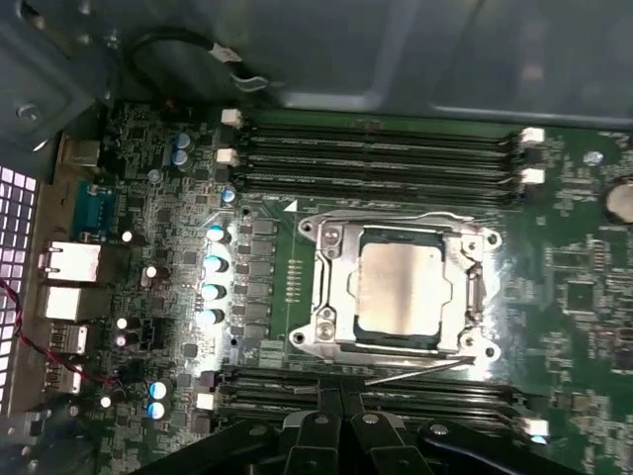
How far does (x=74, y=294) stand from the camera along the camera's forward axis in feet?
0.566

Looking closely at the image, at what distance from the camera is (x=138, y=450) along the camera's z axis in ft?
0.628

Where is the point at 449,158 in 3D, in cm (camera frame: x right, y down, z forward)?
(7.0, -4.4, 20.4)

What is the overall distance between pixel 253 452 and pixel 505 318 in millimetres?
148

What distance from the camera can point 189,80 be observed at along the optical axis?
0.190 m

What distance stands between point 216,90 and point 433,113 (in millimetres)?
114

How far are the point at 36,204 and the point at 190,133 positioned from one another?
0.265ft

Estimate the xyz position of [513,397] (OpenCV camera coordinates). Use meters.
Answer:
(0.094, 0.073, 0.184)

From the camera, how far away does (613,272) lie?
19.8cm

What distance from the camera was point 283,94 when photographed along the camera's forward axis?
8.12 inches

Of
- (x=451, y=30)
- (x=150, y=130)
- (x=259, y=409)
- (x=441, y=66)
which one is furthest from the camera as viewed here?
(x=150, y=130)

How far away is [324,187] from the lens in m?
0.204

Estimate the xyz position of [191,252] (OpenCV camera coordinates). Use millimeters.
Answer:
(-64, 5, 202)

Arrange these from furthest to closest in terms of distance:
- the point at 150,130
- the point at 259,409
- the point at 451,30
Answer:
the point at 150,130 > the point at 259,409 > the point at 451,30

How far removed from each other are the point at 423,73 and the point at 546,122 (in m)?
0.082

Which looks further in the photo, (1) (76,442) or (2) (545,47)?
(1) (76,442)

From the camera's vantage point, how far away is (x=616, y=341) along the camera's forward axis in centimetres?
19.3

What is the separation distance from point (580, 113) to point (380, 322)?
0.147 metres

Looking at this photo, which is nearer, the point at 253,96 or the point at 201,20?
the point at 201,20

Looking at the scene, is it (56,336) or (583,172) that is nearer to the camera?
(56,336)

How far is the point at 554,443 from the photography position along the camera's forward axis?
18.9cm

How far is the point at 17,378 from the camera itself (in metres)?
0.163

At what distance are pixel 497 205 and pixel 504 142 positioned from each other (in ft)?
0.108
